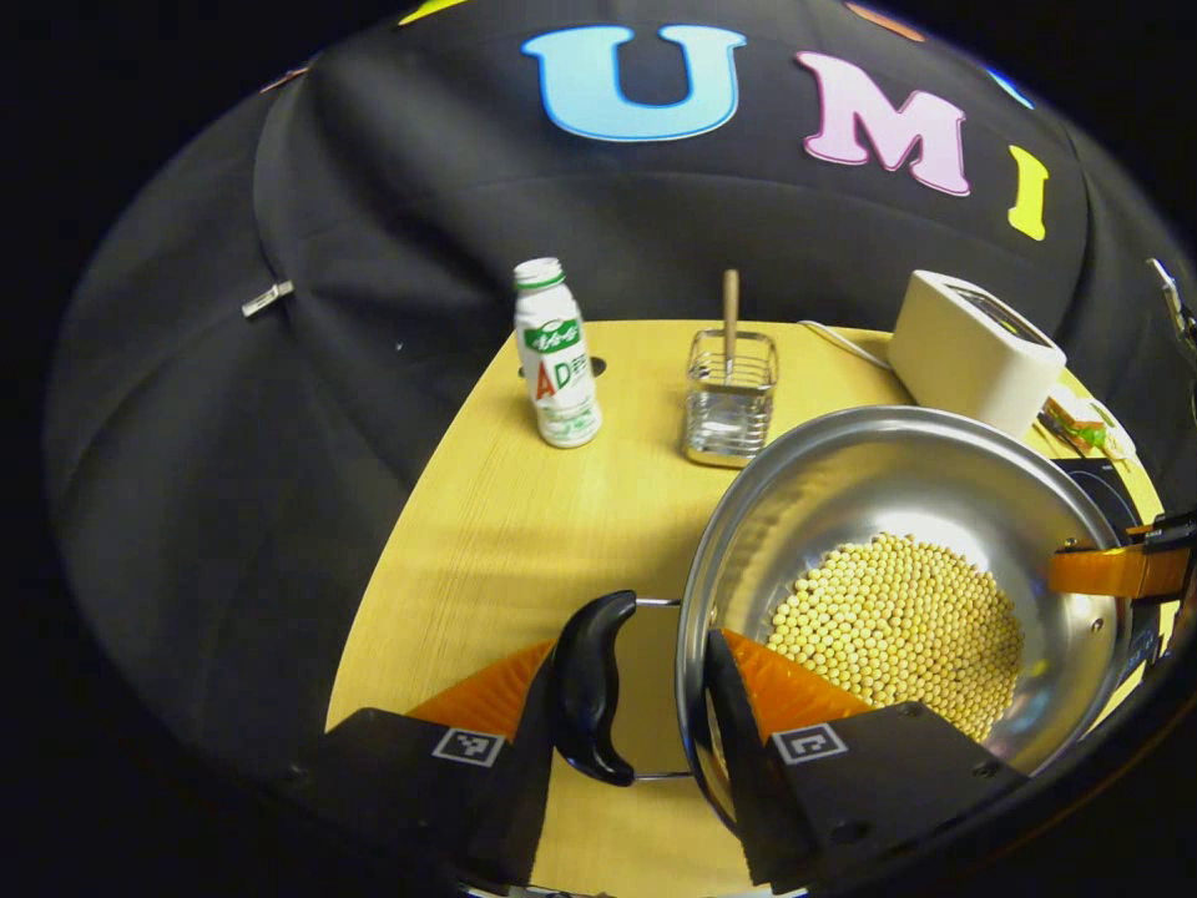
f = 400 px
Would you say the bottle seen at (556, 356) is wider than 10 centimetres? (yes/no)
no
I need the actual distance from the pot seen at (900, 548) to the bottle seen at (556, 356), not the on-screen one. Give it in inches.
~12.1 inches
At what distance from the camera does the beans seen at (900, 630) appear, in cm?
I'd estimate 16.3 centimetres.
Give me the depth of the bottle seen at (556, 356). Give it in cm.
Roughly 32.4 centimetres from the viewpoint.
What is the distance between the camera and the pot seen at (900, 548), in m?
Roughly 0.202 metres.
